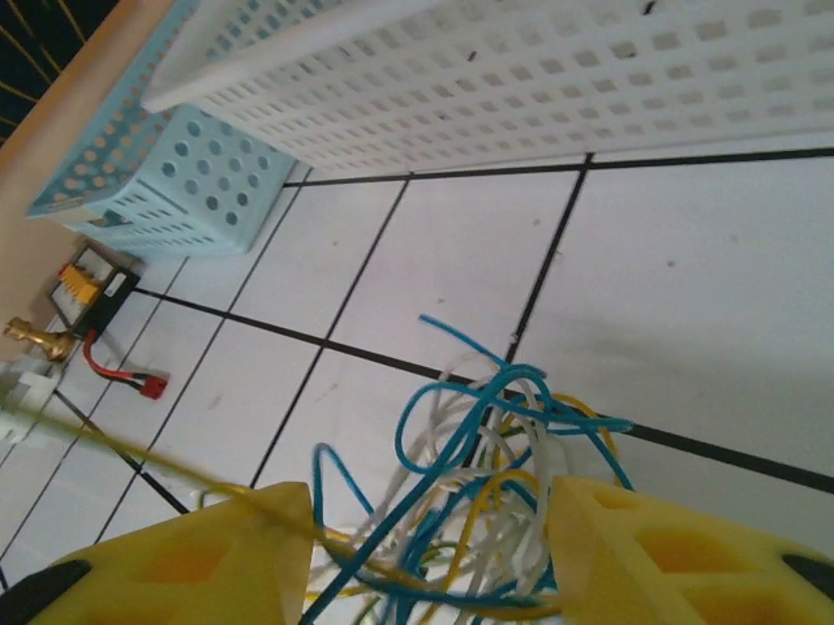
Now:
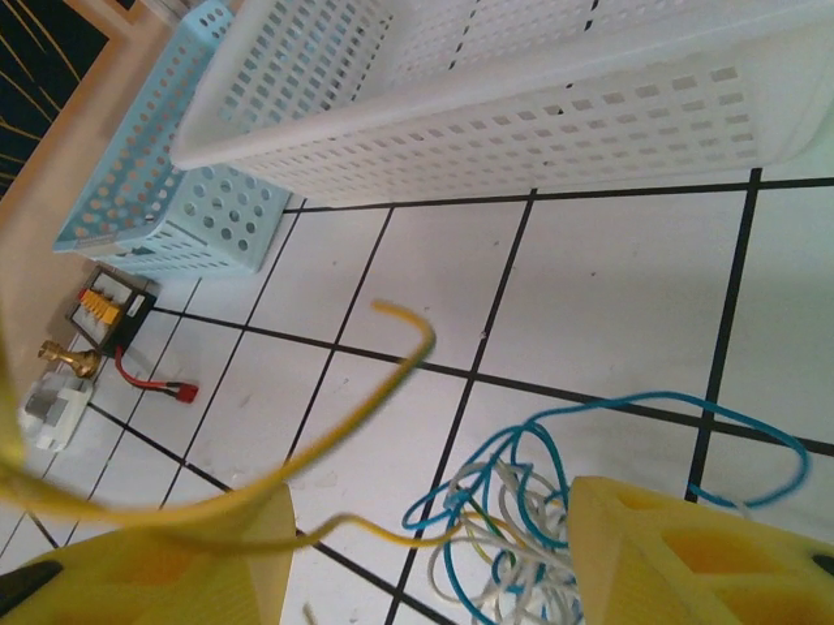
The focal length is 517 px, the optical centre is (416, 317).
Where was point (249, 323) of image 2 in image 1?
[232, 310]
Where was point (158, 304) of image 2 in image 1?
[140, 284]
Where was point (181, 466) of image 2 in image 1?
[136, 474]
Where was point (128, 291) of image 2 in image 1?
[109, 268]
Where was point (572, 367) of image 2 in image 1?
[638, 390]
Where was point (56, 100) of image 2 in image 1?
[57, 60]
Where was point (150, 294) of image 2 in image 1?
[134, 274]
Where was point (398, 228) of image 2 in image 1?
[413, 203]
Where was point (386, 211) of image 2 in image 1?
[400, 184]
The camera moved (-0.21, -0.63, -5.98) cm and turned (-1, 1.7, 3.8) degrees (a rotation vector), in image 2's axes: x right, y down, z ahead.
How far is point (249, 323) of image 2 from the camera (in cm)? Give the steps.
Same point in image 1: (232, 310)
Lens distortion: small
With the camera's turn undone = (232, 310) rotated by (1, -1.7, -3.8) degrees = (214, 314)
Shift in x = 214 - 249 = -35 px
Pixels from centre = 214 - 416 = -202 px
Depth = (focal length * move right - pixels from centre * move ahead) / shift = (517 * (-0.21) - (-202) * (-5.98)) / (-35) = (-108.57 - 1207.96) / (-35) = -1316.53 / (-35) = 37.6 cm
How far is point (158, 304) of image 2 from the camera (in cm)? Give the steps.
Same point in image 1: (140, 284)
Lens distortion: small
With the camera's turn undone = (140, 284) rotated by (1, -1.7, -3.8) degrees = (118, 294)
Shift in x = 118 - 158 = -40 px
Pixels from centre = 118 - 416 = -298 px
Depth = (focal length * move right - pixels from centre * move ahead) / shift = (517 * (-0.21) - (-298) * (-5.98)) / (-40) = (-108.57 - 1782.04) / (-40) = -1890.61 / (-40) = 47.3 cm
